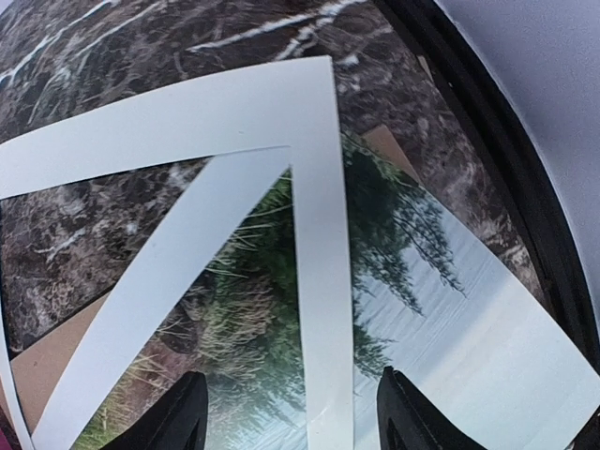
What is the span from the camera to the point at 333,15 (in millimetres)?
163

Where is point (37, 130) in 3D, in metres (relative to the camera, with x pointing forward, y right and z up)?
(0.192, -0.200, 0.075)

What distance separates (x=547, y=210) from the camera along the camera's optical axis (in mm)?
142

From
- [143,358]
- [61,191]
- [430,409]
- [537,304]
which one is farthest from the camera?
[61,191]

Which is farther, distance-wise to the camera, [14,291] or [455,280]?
[14,291]

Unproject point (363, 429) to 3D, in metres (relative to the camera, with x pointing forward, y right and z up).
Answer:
(0.146, 0.039, -0.110)

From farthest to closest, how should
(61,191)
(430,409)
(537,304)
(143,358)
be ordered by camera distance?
(61,191) → (143,358) → (537,304) → (430,409)

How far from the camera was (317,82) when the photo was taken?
15.8 centimetres

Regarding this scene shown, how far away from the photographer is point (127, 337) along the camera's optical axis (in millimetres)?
166

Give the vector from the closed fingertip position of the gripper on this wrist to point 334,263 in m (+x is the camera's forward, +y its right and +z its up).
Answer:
(0.059, 0.020, 0.034)

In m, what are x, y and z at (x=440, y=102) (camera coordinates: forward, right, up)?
(0.153, 0.081, 0.067)

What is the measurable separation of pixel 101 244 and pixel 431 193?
7.63 inches

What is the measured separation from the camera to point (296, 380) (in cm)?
15.2

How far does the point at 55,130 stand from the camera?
18.8 centimetres

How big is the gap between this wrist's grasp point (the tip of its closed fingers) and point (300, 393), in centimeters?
6.8

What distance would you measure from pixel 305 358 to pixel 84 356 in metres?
0.15

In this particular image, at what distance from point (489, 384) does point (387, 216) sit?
11.2 centimetres

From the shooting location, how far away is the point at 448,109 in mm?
152

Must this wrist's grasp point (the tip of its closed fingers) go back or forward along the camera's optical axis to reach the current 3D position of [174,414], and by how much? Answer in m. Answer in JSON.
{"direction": "back", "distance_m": 0.024}

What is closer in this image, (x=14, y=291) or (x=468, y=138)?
(x=468, y=138)

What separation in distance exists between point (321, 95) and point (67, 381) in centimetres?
25.1

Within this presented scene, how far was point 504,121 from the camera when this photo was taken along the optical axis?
148 mm

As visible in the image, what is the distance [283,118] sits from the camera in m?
0.16

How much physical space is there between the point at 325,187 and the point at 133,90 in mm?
140

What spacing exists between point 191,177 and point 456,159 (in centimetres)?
14.3

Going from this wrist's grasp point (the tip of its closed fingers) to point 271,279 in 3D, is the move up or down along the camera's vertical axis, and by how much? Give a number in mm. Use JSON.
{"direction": "up", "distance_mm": 25}
